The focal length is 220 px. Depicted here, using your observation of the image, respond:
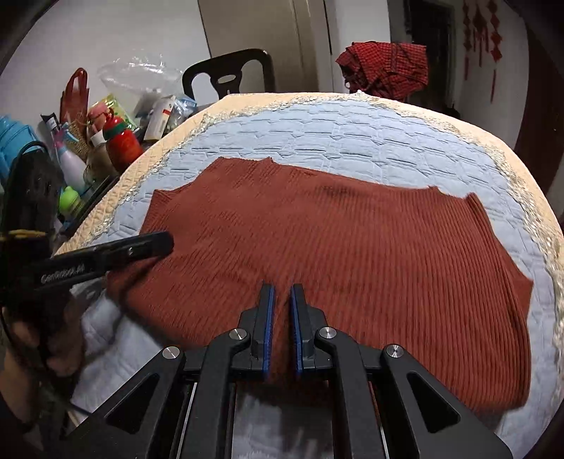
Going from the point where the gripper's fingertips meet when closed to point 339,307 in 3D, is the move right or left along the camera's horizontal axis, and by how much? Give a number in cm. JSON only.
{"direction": "right", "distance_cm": 3.3}

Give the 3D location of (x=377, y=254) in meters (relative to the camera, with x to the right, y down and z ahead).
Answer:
(0.067, 0.012, 0.138)

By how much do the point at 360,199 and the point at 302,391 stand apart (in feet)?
0.514

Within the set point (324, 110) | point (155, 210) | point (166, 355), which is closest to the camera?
point (166, 355)

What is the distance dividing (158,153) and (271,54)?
90.4 cm

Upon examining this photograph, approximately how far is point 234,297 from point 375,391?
9.5 cm

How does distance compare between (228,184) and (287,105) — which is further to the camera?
(287,105)

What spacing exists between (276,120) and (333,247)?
317mm

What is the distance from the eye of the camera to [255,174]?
8.76 inches

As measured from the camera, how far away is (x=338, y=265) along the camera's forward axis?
0.448 ft

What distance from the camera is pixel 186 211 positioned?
7.50 inches

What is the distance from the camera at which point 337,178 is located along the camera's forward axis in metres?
0.209

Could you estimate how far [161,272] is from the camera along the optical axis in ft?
0.490

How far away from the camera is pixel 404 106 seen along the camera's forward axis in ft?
1.304

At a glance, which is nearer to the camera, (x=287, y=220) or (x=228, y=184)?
(x=287, y=220)

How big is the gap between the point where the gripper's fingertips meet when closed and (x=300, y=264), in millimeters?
25

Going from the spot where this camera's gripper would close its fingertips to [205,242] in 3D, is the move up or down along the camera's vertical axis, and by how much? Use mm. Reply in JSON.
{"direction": "up", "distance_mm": 33}

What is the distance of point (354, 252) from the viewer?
0.142 m

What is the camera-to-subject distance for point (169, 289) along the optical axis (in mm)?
138

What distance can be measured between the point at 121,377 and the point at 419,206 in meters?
0.296

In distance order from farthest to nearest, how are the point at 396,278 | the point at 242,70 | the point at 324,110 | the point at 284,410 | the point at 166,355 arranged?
the point at 242,70
the point at 324,110
the point at 396,278
the point at 284,410
the point at 166,355

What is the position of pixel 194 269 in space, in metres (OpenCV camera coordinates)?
(-0.061, 0.023, 0.146)

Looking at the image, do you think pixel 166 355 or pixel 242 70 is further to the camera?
pixel 242 70

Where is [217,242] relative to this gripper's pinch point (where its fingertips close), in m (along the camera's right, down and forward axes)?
(-0.049, -0.032, 0.033)

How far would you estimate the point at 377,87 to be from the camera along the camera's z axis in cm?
78.9

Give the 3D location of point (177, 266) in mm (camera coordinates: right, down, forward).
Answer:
(-78, 22, 151)
